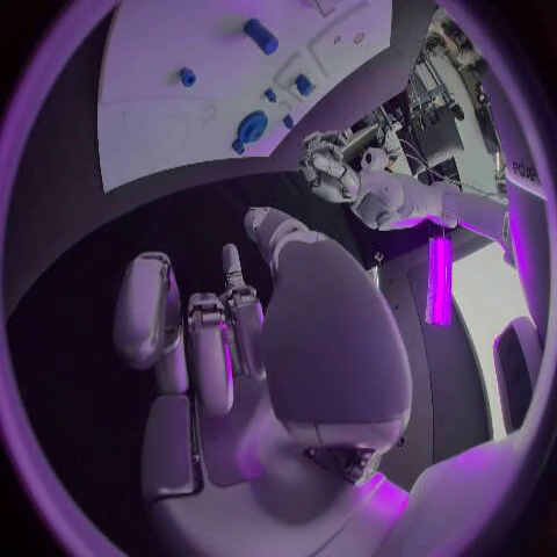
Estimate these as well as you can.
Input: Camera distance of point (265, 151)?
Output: around 36.0 centimetres
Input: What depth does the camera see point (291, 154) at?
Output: around 50.2 centimetres
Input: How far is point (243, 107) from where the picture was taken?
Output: around 18.4 centimetres
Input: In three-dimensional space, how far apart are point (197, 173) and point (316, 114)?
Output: around 31.7 centimetres
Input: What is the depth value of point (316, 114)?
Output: around 31.3 centimetres
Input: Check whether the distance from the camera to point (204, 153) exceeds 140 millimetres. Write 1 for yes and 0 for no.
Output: 1
